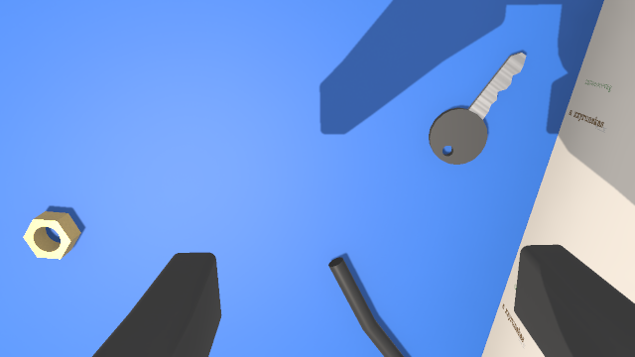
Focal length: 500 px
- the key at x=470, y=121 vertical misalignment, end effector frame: up: 0.8 inches
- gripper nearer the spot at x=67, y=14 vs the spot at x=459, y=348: the spot at x=459, y=348
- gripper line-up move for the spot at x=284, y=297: left: 1.0 inches, then down: 2.1 inches
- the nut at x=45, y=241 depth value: 7.8 inches
